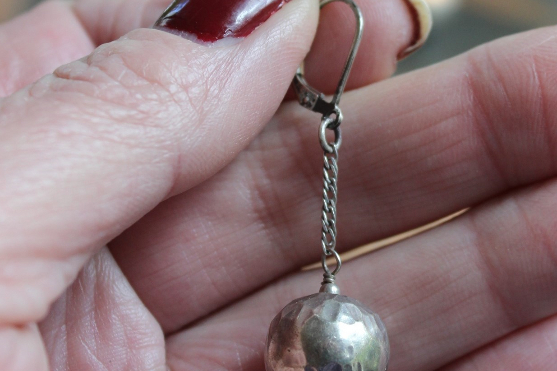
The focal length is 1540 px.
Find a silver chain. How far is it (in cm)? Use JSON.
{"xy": [329, 193], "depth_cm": 18.3}
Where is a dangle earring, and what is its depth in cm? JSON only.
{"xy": [326, 319], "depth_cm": 17.1}
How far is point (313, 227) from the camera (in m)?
0.186
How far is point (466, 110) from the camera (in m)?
0.180
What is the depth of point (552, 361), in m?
0.183
